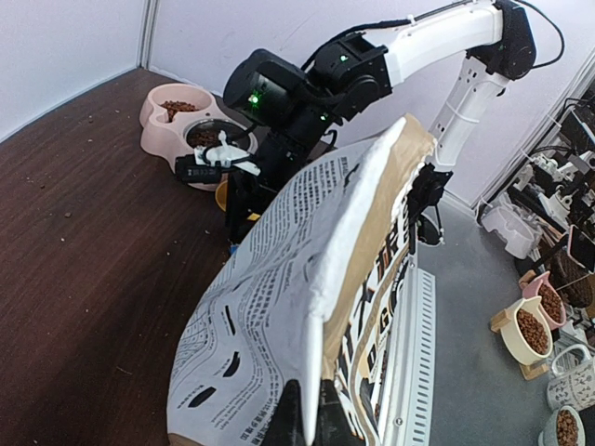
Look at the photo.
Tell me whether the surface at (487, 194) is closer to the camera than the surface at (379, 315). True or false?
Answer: False
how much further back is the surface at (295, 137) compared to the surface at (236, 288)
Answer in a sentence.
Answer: Along the depth axis, the surface at (295, 137) lies beyond the surface at (236, 288) by 15.1 cm.
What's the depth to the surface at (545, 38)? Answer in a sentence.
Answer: In camera coordinates, the surface at (545, 38) has a depth of 44.7 cm.
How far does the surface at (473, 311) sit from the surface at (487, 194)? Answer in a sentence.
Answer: The distance from the surface at (487, 194) to the surface at (473, 311) is 37.2 cm.
